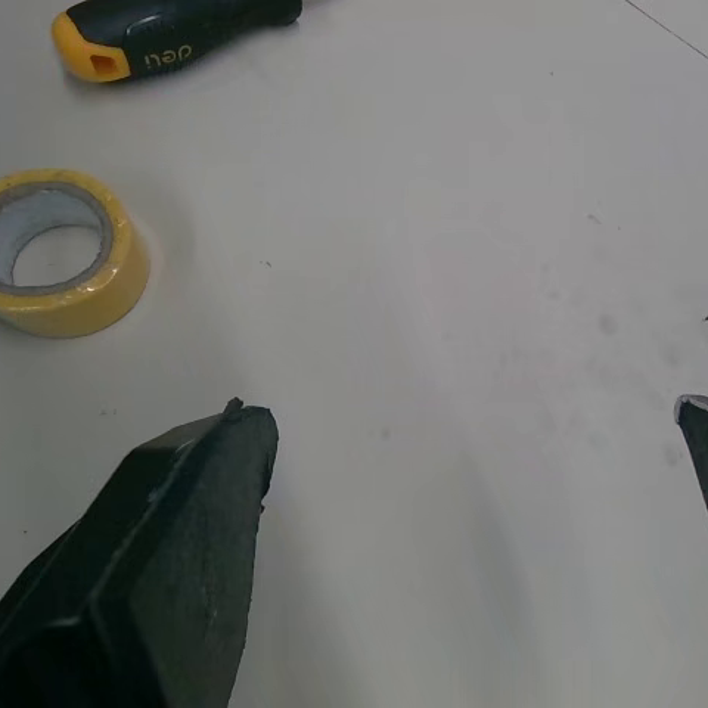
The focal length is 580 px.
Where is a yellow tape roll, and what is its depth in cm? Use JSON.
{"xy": [22, 205], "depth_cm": 16.4}
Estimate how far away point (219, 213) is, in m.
0.18
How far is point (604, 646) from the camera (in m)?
0.15
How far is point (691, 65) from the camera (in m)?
0.24
